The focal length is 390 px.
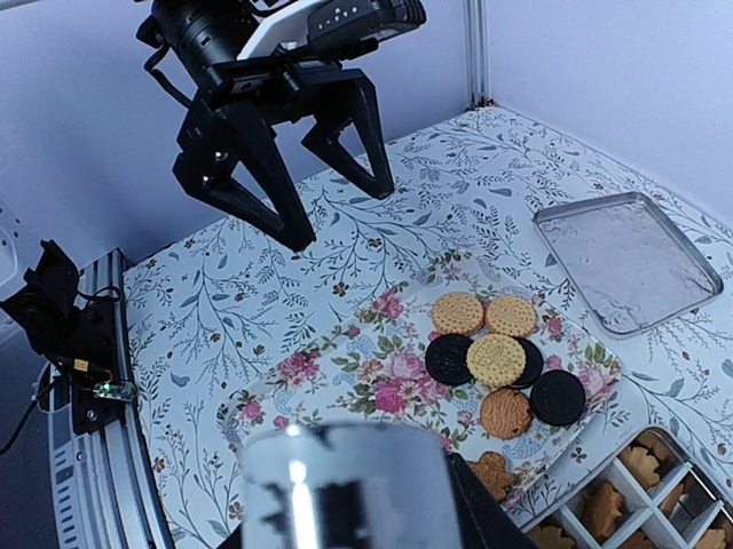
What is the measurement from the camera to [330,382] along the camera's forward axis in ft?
1.072

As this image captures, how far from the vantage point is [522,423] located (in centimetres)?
26.6

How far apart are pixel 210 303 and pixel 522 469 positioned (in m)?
0.359

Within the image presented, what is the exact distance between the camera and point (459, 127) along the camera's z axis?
0.623 m

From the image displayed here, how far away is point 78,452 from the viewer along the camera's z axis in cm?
29.6

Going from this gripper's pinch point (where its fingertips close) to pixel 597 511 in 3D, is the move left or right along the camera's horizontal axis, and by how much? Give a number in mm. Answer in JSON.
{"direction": "right", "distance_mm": 143}

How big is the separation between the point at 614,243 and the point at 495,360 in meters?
0.229

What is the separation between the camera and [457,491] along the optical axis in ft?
0.235

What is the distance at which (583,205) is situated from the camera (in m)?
0.430

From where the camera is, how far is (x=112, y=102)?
16.59 inches

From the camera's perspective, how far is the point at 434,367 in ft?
1.009

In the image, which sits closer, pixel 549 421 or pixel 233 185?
pixel 233 185

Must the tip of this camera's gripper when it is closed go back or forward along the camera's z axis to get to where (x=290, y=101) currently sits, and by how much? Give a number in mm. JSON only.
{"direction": "forward", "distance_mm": 110}

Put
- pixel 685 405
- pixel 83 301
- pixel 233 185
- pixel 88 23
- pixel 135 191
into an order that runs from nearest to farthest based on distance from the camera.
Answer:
pixel 233 185 → pixel 685 405 → pixel 88 23 → pixel 83 301 → pixel 135 191

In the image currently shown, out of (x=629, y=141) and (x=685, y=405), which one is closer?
(x=685, y=405)

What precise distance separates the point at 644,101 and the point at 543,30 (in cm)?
20.6

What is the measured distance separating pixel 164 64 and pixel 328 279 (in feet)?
1.226

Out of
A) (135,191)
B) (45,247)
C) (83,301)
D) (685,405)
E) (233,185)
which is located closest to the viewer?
(233,185)

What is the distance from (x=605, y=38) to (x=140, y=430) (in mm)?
766

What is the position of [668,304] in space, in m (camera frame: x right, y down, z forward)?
(0.305, 0.033, 0.315)

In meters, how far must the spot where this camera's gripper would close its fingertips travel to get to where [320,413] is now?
0.227

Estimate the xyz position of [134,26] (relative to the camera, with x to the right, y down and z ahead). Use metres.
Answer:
(-0.305, -0.321, 0.376)

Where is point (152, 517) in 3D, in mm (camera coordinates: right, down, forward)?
(-183, 209, 253)

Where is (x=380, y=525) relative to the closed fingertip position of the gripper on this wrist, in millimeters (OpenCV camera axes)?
(1, -8, -35)

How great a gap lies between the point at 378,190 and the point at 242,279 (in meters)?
0.251

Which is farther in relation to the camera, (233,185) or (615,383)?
(615,383)

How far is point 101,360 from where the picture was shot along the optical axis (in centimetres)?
36.2
